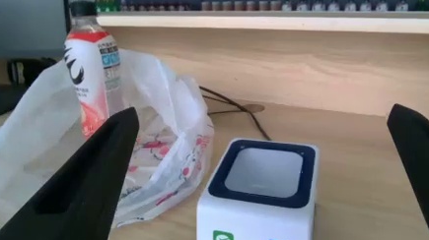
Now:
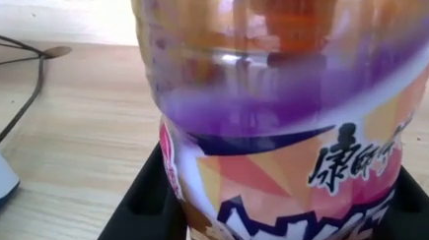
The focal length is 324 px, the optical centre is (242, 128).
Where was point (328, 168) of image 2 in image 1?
out of view
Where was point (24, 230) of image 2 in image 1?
[341, 231]
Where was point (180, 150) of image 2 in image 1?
out of view
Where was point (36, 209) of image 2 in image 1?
[338, 218]
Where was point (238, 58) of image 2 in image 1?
out of view
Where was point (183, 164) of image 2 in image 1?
out of view
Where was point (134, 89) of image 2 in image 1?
[347, 141]
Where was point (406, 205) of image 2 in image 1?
on the gripper
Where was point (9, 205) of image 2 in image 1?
hidden
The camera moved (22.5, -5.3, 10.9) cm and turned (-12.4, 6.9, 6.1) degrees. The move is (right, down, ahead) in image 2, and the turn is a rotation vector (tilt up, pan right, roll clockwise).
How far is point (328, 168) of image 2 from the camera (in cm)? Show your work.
Same point in image 1: out of view, so can't triangulate
Depth by eye ≈ 6.4 cm
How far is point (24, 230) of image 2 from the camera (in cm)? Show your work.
Same point in image 1: (341, 231)
Lens distortion: small
With the camera's turn undone = (341, 231) rotated by (12.4, -6.9, -6.1) degrees = (303, 148)
Parallax in x = 303 - 24 = 279 px
Pixels from centre = 303 - 242 = 61 px
Depth = (focal length * move right - pixels from centre * move ahead) / parallax = (324 * 22.5 - 61 * 10.9) / 279 = (7290 - 664.9) / 279 = 6625.1 / 279 = 23.7 cm
